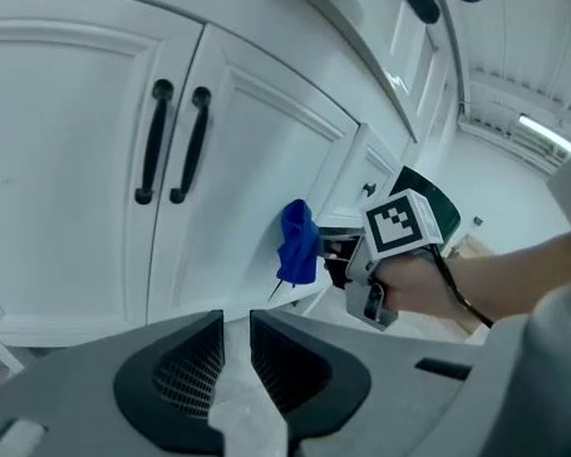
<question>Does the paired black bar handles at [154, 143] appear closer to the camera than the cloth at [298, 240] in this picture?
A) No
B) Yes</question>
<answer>B</answer>
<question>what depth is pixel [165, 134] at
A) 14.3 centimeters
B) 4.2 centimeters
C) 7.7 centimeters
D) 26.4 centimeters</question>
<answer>A</answer>
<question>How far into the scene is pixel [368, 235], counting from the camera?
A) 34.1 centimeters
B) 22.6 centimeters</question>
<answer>B</answer>
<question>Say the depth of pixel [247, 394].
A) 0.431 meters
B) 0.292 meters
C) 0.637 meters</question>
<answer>A</answer>
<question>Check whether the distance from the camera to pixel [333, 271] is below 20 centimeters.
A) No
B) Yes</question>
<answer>A</answer>
